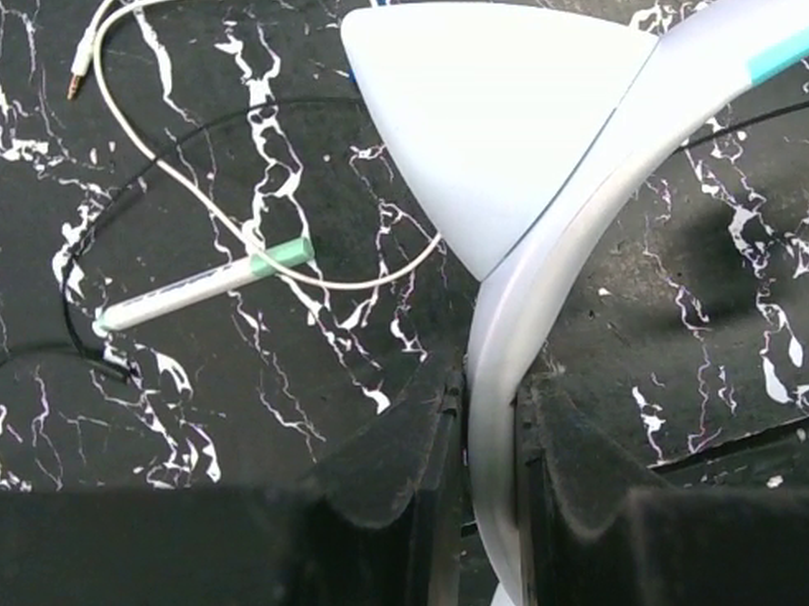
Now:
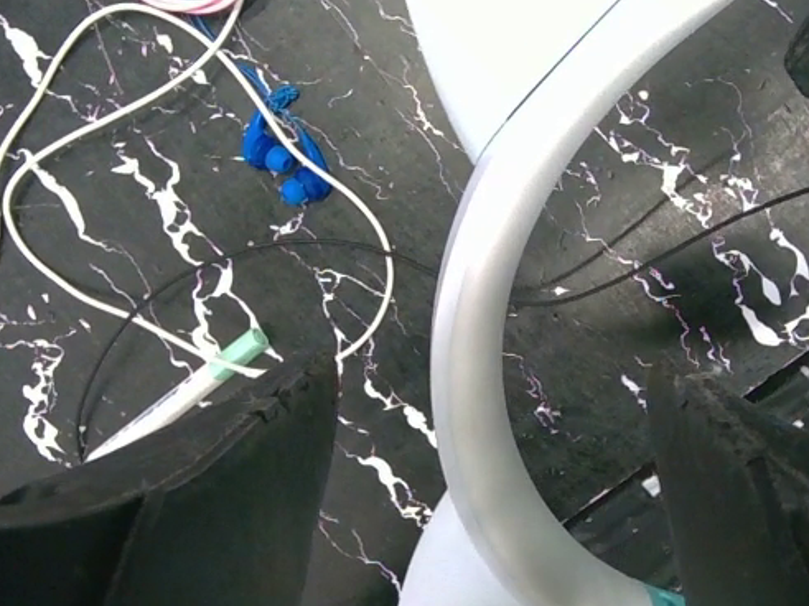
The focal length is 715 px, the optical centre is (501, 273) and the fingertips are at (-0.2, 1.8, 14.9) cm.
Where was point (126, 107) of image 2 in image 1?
out of view
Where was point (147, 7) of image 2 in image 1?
out of view
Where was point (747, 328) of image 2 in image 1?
[762, 379]
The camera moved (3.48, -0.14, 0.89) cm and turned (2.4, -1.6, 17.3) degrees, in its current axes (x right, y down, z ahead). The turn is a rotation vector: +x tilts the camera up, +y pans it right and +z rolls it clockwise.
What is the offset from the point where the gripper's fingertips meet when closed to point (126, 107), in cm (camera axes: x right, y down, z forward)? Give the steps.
Same point in image 1: out of view, so can't triangulate
Depth ≈ 32.0 cm
Right of the camera ≈ -17.0 cm
Down from the camera ≈ -7.5 cm
Offset = (right, down, depth) − fingertips = (-17.0, -7.5, 32.0) − (-0.2, 1.8, 14.9) = (-16.8, -9.3, 17.1) cm
Between the fingers? no
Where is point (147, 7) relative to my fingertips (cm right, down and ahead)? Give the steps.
Same point in image 1: out of view, so can't triangulate
Depth ≈ 31.9 cm
Right of the camera ≈ -16.0 cm
Down from the camera ≈ -12.0 cm
Offset = (right, down, depth) − fingertips = (-16.0, -12.0, 31.9) − (-0.2, 1.8, 14.9) = (-15.8, -13.8, 17.0) cm
Between the fingers? no
